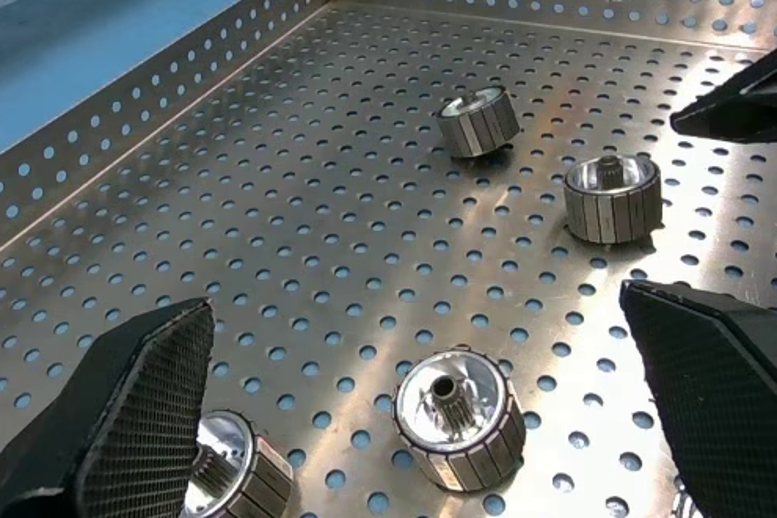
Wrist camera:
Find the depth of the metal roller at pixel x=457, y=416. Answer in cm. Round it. 17 cm
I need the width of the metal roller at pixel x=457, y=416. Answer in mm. 33 mm
